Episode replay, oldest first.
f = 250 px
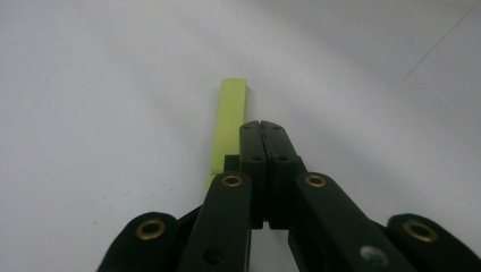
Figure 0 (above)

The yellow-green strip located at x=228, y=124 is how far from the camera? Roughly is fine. Approximately 11 cm.
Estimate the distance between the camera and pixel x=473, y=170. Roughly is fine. Approximately 12 cm.
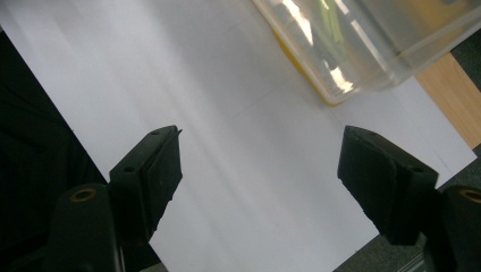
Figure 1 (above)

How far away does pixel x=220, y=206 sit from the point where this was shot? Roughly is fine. Approximately 38 cm.
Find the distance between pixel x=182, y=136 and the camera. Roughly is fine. Approximately 38 cm.
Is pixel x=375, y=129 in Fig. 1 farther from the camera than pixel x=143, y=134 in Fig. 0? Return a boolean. True
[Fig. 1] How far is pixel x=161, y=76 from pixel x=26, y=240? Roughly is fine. Approximately 33 cm.
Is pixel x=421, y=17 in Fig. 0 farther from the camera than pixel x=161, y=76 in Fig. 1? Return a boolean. False
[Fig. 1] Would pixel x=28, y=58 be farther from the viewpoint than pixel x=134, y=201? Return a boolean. True
